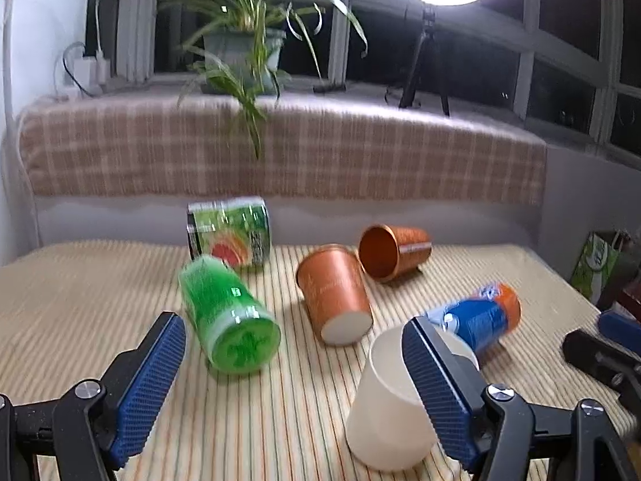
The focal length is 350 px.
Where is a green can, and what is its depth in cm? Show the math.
Position in the image: (229, 233)
Opposite edges: (188, 239), (269, 232)
Size in the image = √((269 - 188)² + (239 - 232)²) = 81 px
Actual size ≈ 9.3 cm
Distance = focal length × actual size / size in the image = 350 × 9.3 / 81 = 40.2 cm
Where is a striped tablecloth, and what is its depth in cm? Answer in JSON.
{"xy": [232, 467], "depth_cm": 20.2}
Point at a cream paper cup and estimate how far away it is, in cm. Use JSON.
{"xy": [389, 418], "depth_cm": 18.1}
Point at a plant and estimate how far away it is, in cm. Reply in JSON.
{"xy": [243, 38], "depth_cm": 50.1}
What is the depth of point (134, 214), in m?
0.489
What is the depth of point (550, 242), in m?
0.649
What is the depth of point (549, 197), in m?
0.589
